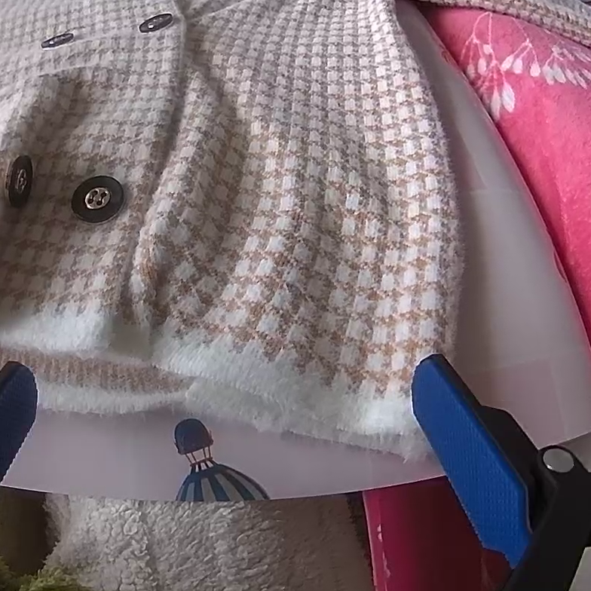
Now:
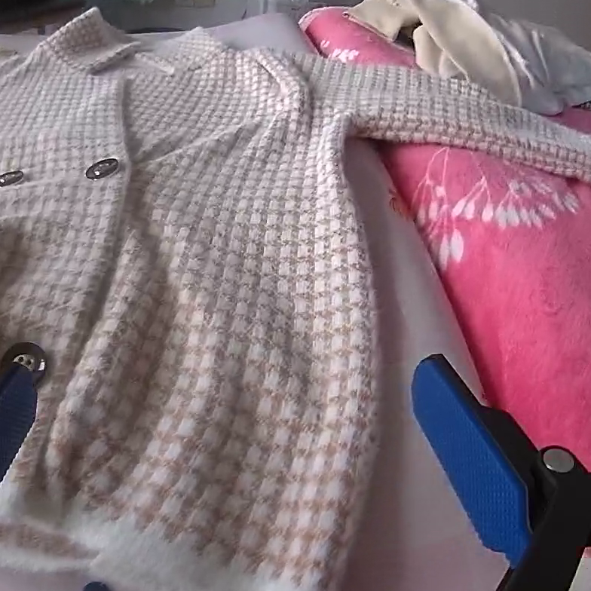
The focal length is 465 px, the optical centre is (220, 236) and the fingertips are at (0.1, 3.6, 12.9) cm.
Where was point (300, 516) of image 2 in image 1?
[398, 329]
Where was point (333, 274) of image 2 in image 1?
[399, 108]
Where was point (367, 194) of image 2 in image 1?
[420, 44]
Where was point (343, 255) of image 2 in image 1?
[407, 91]
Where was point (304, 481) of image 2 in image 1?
[396, 295]
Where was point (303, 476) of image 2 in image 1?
[394, 291]
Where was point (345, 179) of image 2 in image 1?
[400, 27]
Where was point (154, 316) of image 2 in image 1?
[228, 145]
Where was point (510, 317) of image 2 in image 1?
[566, 162]
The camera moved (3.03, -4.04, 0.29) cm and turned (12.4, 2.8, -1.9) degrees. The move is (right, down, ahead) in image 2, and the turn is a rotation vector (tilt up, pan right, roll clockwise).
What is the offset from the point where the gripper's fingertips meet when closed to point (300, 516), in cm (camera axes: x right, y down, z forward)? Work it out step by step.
Same point in image 1: (398, 329)
Lens distortion: large, but it mostly cancels out here
With the camera's turn undone = (398, 329) rotated by (-12.4, -2.8, 1.9) degrees = (379, 443)
Disparity in x = 379 - 300 = 79 px
Pixels from centre = 379 - 220 = 159 px
Depth = (focal length · move right - pixels from centre · move ahead) / disparity = (465 · 3.03 - 159 · 0.29) / 79 = (1408.95 - 46.11) / 79 = 1362.84 / 79 = 17.3 cm
Right of the camera ≈ 3.4 cm
Down from the camera ≈ 12.2 cm
Offset = (right, down, depth) - fingertips = (3.4, 12.2, 17.3) - (0.1, 3.6, 12.9) = (3.3, 8.6, 4.4) cm
Is that point where the fingertips would close? no
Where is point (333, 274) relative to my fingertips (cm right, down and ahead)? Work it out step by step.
Same point in image 1: (399, 108)
Lens distortion: too large to triangulate
Estimated depth ≈ 27.8 cm
Right of the camera ≈ 6.9 cm
Down from the camera ≈ 2.4 cm
Offset = (right, down, depth) - fingertips = (6.9, 2.4, 27.8) - (0.1, 3.6, 12.9) = (6.8, -1.2, 14.9) cm
Is that point where the fingertips would close? no
